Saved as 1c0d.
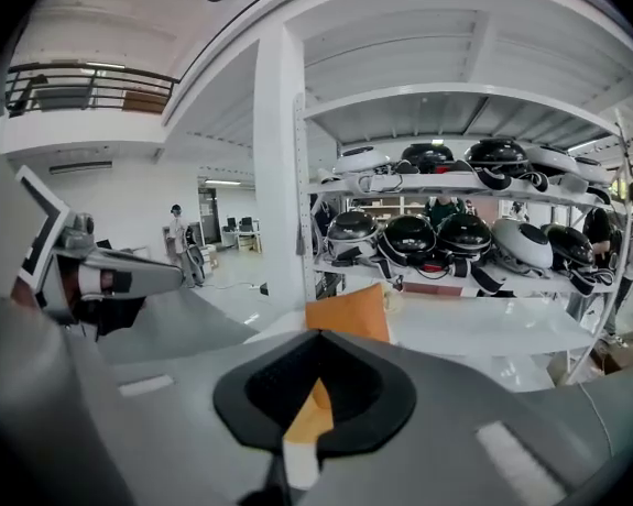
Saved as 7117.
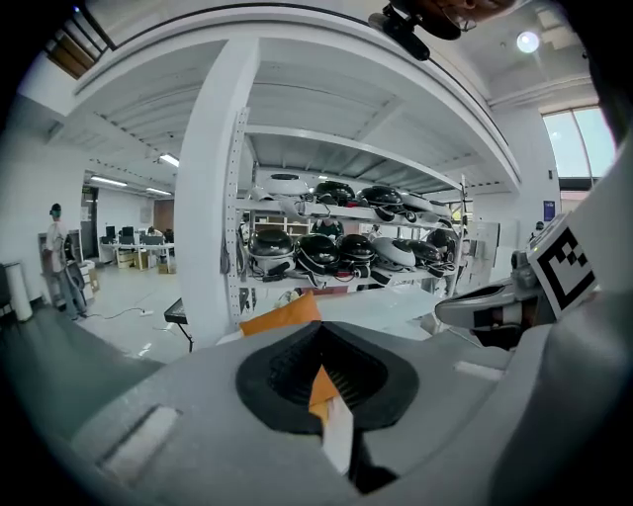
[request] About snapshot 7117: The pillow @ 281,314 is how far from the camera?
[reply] ~649 mm
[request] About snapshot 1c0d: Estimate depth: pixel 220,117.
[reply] ~1900 mm
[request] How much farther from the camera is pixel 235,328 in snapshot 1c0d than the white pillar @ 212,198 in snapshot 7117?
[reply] 900 mm
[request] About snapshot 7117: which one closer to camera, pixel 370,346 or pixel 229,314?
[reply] Pixel 370,346
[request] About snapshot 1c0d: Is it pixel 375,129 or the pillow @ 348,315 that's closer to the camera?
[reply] The pillow @ 348,315
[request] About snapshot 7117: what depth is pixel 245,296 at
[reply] ~1328 mm
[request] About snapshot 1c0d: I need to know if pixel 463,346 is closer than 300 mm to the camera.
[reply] Nope
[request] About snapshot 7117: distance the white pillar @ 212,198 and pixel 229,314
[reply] ~639 mm
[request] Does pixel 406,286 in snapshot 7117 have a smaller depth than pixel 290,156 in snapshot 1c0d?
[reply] Nope
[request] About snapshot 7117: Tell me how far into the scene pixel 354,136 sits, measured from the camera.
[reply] ~2001 mm
